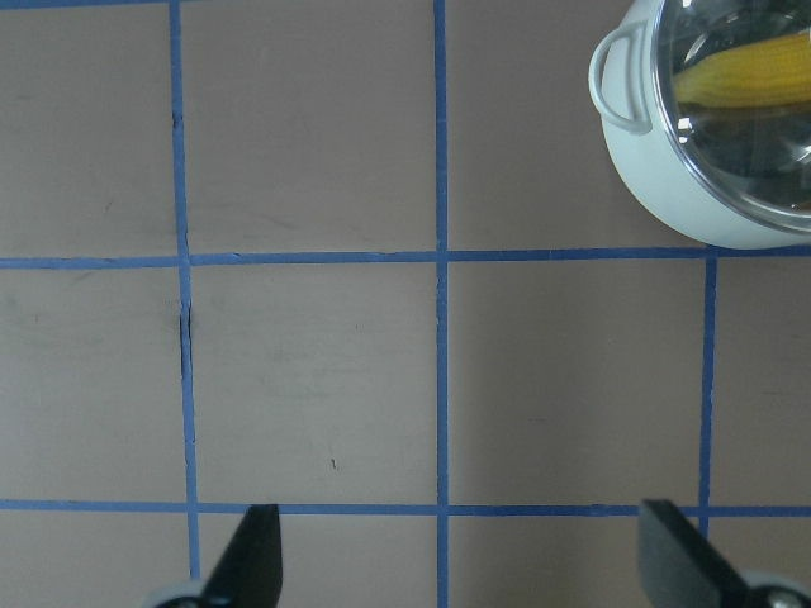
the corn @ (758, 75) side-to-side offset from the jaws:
24 cm to the right
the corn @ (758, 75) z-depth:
42 cm
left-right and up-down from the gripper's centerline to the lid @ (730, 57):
22 cm to the right / 21 cm up
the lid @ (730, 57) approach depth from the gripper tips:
29 cm
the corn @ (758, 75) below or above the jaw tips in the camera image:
above
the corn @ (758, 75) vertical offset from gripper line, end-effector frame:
20 cm up
